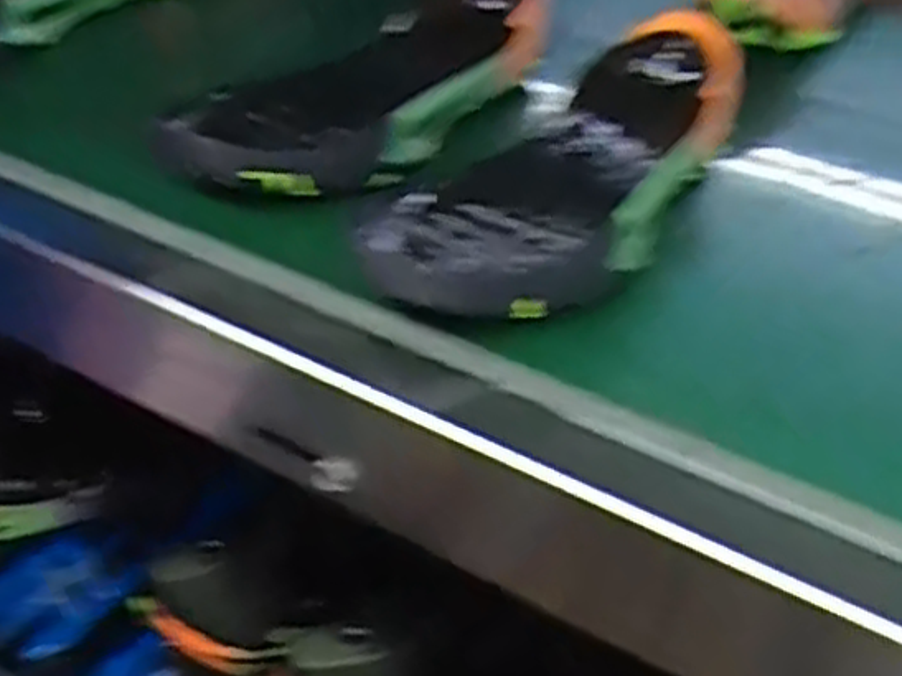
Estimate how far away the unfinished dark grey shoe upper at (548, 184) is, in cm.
57.4
